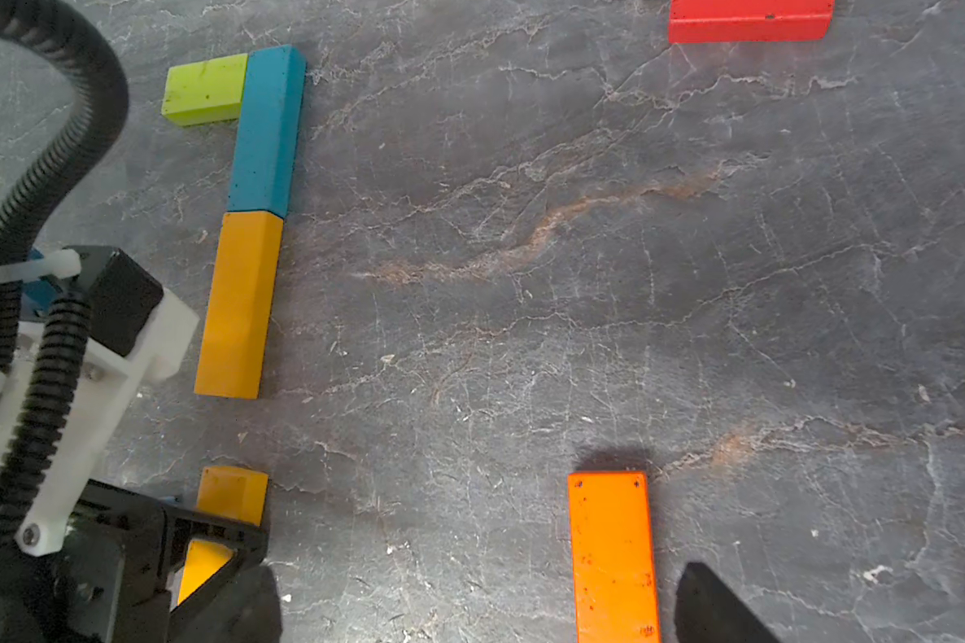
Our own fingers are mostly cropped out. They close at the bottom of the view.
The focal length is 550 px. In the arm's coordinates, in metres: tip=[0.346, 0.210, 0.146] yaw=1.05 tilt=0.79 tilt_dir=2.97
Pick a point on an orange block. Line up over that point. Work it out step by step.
Orange block: at (608, 498)
Where the gripper would land: (586, 530)
Gap right in the image: about 0.009 m
Gap up in the image: about 0.011 m
Image right, in the arm's axes = (cos(yaw), sin(yaw)) = (cos(1.05), sin(1.05)) = (0.498, 0.867)
Image up, in the arm's axes = (-sin(yaw), cos(yaw)) = (-0.867, 0.498)
Move = gap right * image right + gap up * image up = 0.009 * (0.498, 0.867) + 0.011 * (-0.867, 0.498) = (-0.005, 0.013) m
Goal = tip + move = (0.346, 0.210) + (-0.005, 0.013) = (0.341, 0.223) m
Length of the move = sqrt((-0.005)^2 + 0.013^2) = 0.014 m
Lined up before the move (within 0.02 m)? 0.014 < 0.02, so yes
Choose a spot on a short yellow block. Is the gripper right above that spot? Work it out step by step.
Short yellow block: at (233, 491)
Where the gripper would land: (586, 530)
Gap right in the image: about -0.169 m
Gap up in the image: about 0.009 m
Image right, in the arm's axes = (cos(yaw), sin(yaw)) = (cos(1.05), sin(1.05)) = (0.498, 0.867)
Image up, in the arm's axes = (-sin(yaw), cos(yaw)) = (-0.867, 0.498)
Move = gap right * image right + gap up * image up = -0.169 * (0.498, 0.867) + 0.009 * (-0.867, 0.498) = (-0.092, -0.142) m
Goal = tip + move = (0.346, 0.210) + (-0.092, -0.142) = (0.254, 0.068) m
Length of the move = sqrt((-0.092)^2 + (-0.142)^2) = 0.169 m
Lined up (within 0.02 m)? 0.169 >= 0.02, so no
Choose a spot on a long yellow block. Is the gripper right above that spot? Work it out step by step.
Long yellow block: at (250, 229)
Where the gripper would land: (586, 530)
Gap right in the image: about -0.170 m
Gap up in the image: about 0.131 m
Image right, in the arm's axes = (cos(yaw), sin(yaw)) = (cos(1.05), sin(1.05)) = (0.498, 0.867)
Image up, in the arm's axes = (-sin(yaw), cos(yaw)) = (-0.867, 0.498)
Move = gap right * image right + gap up * image up = -0.170 * (0.498, 0.867) + 0.131 * (-0.867, 0.498) = (-0.198, -0.082) m
Goal = tip + move = (0.346, 0.210) + (-0.198, -0.082) = (0.148, 0.128) m
Length of the move = sqrt((-0.198)^2 + (-0.082)^2) = 0.214 m
Lined up (within 0.02 m)? 0.214 >= 0.02, so no
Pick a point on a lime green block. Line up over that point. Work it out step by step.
Lime green block: at (201, 84)
Where the gripper would land: (586, 530)
Gap right in the image: about -0.213 m
Gap up in the image: about 0.220 m
Image right, in the arm's axes = (cos(yaw), sin(yaw)) = (cos(1.05), sin(1.05)) = (0.498, 0.867)
Image up, in the arm's axes = (-sin(yaw), cos(yaw)) = (-0.867, 0.498)
Move = gap right * image right + gap up * image up = -0.213 * (0.498, 0.867) + 0.220 * (-0.867, 0.498) = (-0.297, -0.075) m
Goal = tip + move = (0.346, 0.210) + (-0.297, -0.075) = (0.049, 0.135) m
Length of the move = sqrt((-0.297)^2 + (-0.075)^2) = 0.306 m
Lined up before the move (within 0.02 m)? 0.306 >= 0.02, so no
